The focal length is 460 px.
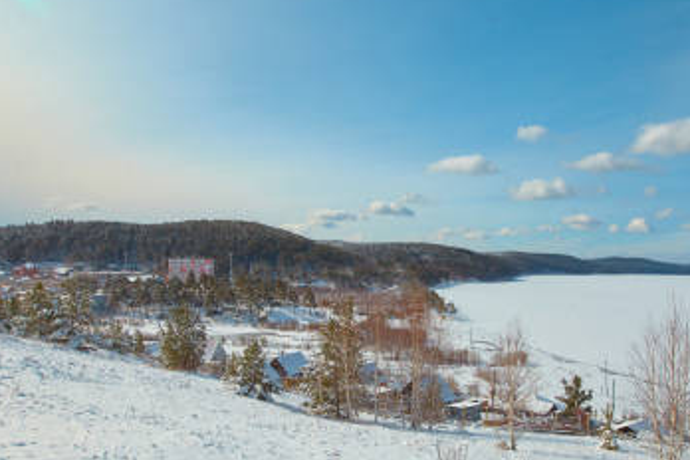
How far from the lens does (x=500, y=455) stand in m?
15.5

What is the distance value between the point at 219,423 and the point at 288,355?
3291 cm

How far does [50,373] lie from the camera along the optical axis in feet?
57.0

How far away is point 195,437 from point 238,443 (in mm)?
1146

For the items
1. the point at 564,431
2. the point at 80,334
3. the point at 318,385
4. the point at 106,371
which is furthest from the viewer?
the point at 80,334

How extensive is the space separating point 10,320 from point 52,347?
1630 centimetres

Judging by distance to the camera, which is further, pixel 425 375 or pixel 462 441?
pixel 425 375

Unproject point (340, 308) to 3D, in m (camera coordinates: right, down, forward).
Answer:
(-0.21, 5.11, 28.16)

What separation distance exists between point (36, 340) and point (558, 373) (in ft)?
174

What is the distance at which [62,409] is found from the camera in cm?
1252

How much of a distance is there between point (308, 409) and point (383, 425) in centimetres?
476

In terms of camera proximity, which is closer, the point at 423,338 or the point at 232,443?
the point at 232,443

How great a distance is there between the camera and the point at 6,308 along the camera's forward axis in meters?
44.2

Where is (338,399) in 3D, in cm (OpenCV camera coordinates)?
(-31, 976, 2522)

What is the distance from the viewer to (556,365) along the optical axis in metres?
58.1

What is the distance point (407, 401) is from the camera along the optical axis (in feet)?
103

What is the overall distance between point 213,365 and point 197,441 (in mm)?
35416

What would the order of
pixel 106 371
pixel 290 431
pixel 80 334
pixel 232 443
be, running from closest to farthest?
pixel 232 443
pixel 290 431
pixel 106 371
pixel 80 334

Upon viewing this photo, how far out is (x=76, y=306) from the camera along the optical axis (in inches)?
1481

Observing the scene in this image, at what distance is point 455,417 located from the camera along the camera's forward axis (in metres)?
36.2

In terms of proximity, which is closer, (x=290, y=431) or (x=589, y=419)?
(x=290, y=431)

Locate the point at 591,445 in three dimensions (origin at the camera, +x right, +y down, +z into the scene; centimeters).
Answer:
(1209, 1067, 2118)

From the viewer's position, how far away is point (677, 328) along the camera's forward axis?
48.6 feet
